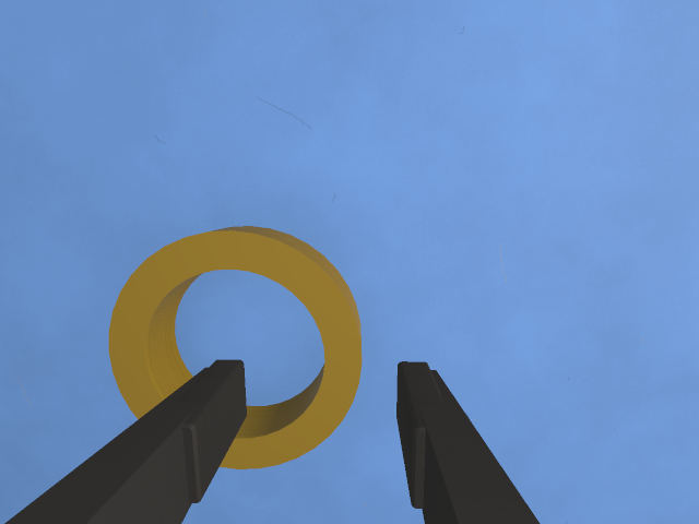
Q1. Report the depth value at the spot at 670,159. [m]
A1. Looks like 0.149 meters.

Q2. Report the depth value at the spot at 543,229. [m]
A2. Looks like 0.156 meters.

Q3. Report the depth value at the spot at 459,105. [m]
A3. Looks like 0.147 meters.

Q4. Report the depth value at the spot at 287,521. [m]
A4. Looks like 0.187 meters.

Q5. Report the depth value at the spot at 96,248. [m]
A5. Looks like 0.163 meters.

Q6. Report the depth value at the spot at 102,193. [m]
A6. Looks like 0.158 meters.

